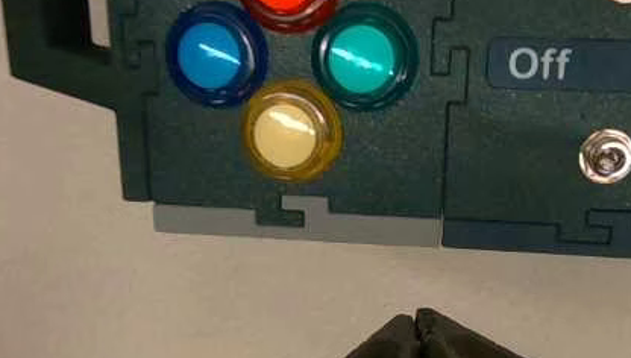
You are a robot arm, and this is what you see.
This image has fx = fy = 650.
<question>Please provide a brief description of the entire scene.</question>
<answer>A dark panel with interlocking sections carries a cluster of round red, blue, green and yellow buttons, and to their right there is a metallic fitting beneath a label reading "Off". The panel is seen against a plain, pale background. The dark tips of a gripper are visible at the lower edge of the image.</answer>
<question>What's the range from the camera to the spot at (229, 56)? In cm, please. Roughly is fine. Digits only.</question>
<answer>20</answer>
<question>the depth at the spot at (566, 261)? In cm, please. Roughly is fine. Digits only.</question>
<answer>28</answer>
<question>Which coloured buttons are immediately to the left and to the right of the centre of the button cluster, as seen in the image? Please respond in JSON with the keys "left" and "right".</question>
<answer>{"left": "blue button", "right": "green button"}</answer>
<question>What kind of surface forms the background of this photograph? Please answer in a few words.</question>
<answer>A plain, pale beige surface.</answer>
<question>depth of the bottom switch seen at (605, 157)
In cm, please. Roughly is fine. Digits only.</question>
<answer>19</answer>
